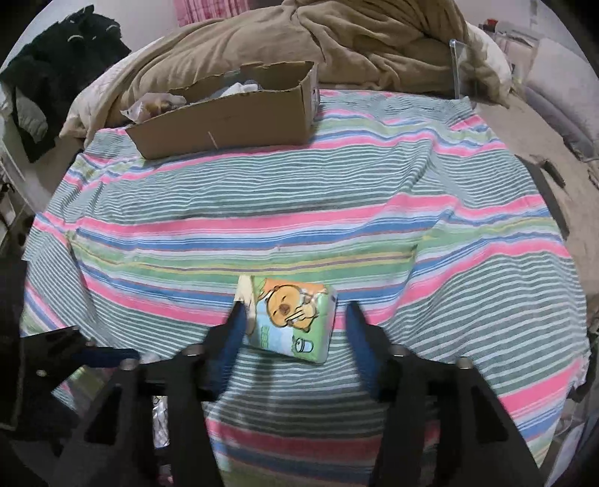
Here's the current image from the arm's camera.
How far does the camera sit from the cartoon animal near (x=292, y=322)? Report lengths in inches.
Estimated at 5.0 in.
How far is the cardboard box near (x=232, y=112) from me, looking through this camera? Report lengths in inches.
It's roughly 7.9 in from the lens.
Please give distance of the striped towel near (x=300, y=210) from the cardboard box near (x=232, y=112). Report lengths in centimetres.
I'd say 12.8 cm.
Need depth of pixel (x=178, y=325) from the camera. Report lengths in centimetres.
Maybe 16.8 cm.
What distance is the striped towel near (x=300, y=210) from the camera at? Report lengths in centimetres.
Approximately 18.4 cm.
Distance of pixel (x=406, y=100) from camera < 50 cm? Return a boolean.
True
